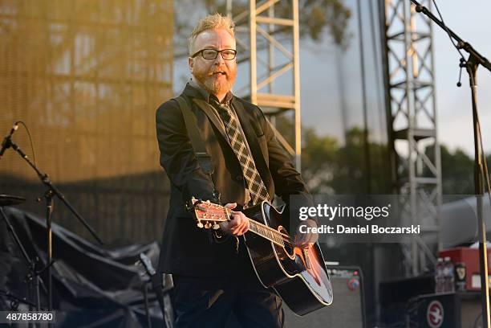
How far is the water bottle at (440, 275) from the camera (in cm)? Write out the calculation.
Edge pixels: (439, 257), (439, 292)
Physical size ≈ 25.3 cm
Size in the image = 292 − 257 = 35 px
Focal length ≈ 1540 px
Depth = focal length × physical size / size in the image = 1540 × 25.3 / 35 = 1113.2 cm
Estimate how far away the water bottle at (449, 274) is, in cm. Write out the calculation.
Edge pixels: (448, 256), (450, 292)
Physical size ≈ 24.9 cm
Size in the image = √((450 − 448)² + (292 − 256)²) = 36 px
Depth = focal length × physical size / size in the image = 1540 × 24.9 / 36 = 1065.2 cm
